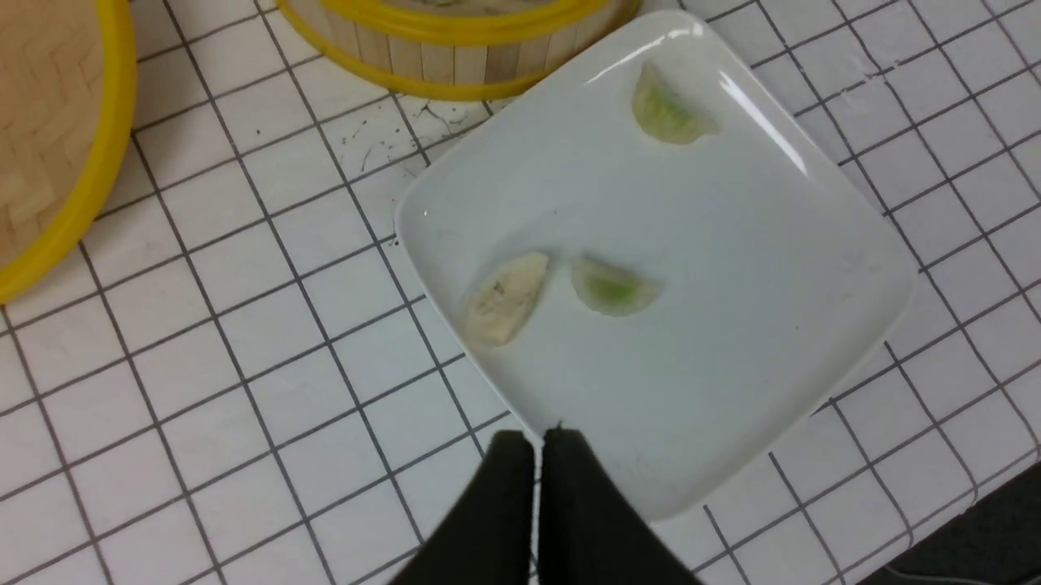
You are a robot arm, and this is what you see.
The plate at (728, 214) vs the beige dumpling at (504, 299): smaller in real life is the beige dumpling.
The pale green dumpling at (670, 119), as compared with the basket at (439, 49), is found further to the right in the image.
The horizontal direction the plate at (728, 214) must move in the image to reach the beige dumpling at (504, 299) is left.
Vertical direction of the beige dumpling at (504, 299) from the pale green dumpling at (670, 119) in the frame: down
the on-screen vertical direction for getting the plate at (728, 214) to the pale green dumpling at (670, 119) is up
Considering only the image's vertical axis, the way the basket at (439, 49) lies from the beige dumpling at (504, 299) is up.
